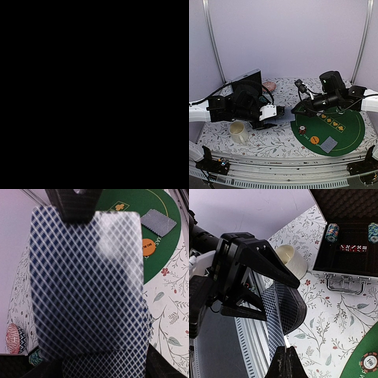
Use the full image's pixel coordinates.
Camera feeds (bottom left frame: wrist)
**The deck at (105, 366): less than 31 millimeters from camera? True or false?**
false

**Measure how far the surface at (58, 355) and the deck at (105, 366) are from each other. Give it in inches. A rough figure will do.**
roughly 1 inch

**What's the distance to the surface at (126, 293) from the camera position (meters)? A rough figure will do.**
roughly 0.07 meters

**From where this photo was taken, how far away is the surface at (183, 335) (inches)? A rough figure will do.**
roughly 8 inches

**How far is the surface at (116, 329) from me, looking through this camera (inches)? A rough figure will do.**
roughly 3 inches

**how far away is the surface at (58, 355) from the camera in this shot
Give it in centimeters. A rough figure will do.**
roughly 7 centimeters

